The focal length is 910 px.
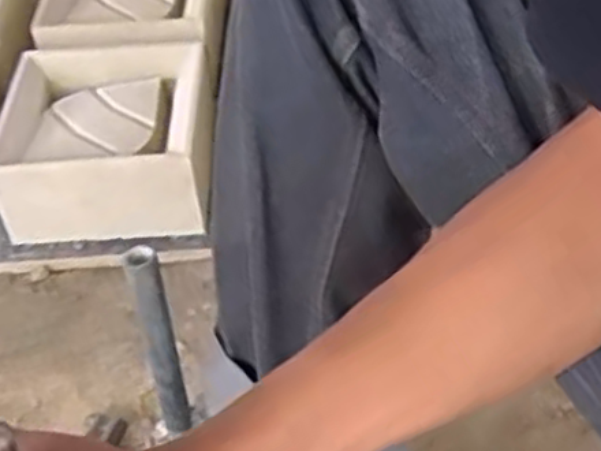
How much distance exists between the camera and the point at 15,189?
2.937ft

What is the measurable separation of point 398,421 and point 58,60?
2.542 feet

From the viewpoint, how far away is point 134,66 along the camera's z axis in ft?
3.373

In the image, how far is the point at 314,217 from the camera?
520mm

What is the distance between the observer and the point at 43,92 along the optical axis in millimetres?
991

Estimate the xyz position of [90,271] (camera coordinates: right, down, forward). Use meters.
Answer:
(-0.215, 0.047, 0.944)

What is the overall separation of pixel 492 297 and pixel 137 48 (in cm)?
76.2

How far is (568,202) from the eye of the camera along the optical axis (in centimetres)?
36.0

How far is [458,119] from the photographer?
1.504 ft

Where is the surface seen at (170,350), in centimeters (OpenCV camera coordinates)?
(-8.7, 8.3, 61.1)

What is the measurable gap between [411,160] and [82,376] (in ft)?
1.559

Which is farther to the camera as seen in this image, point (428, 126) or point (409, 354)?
point (428, 126)

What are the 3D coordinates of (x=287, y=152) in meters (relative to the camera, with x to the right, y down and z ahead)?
(-0.007, -0.041, 0.520)

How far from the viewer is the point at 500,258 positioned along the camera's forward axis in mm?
357

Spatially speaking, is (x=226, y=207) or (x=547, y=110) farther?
(x=226, y=207)

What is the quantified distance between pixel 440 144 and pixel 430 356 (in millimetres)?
146

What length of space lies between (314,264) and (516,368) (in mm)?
185

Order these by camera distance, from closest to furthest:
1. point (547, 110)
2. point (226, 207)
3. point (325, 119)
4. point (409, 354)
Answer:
point (409, 354), point (547, 110), point (325, 119), point (226, 207)

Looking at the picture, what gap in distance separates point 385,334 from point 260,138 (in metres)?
0.206

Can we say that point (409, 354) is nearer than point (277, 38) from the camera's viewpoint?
Yes

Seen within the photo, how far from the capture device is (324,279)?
0.527m

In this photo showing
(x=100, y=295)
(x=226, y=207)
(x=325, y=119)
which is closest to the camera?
(x=325, y=119)

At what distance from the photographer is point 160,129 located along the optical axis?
0.952 m
